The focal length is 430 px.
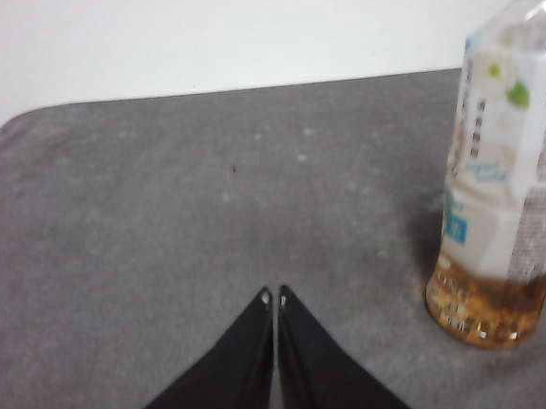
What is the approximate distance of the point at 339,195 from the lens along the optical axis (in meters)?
0.407

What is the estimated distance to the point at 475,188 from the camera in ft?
0.693

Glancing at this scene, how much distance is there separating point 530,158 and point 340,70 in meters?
0.520

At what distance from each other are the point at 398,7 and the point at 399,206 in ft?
1.280

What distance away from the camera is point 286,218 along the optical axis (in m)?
0.381

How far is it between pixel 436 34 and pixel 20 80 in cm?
63.1

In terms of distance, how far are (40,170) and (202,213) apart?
0.758 feet

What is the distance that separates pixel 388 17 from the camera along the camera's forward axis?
25.09 inches

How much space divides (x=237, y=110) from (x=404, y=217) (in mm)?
330

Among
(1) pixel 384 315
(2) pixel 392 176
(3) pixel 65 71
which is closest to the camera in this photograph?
(1) pixel 384 315

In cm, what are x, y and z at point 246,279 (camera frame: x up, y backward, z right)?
(-5.6, -32.0, -2.0)

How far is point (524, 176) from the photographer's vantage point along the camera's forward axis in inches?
7.74

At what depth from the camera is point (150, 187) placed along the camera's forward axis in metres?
0.444

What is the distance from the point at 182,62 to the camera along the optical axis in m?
0.651

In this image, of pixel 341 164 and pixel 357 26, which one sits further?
pixel 357 26

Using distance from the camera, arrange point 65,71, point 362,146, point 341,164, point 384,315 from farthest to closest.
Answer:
point 65,71, point 362,146, point 341,164, point 384,315

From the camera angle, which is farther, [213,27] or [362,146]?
[213,27]

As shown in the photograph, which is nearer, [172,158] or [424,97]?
[172,158]

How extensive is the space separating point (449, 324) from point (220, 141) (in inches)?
13.82

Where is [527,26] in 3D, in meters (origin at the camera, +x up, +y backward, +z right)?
(0.075, -0.179, 0.107)

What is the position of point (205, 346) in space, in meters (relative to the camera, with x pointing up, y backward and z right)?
(-0.089, -0.272, -0.042)

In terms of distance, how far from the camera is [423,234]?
0.347 meters

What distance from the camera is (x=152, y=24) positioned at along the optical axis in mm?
619
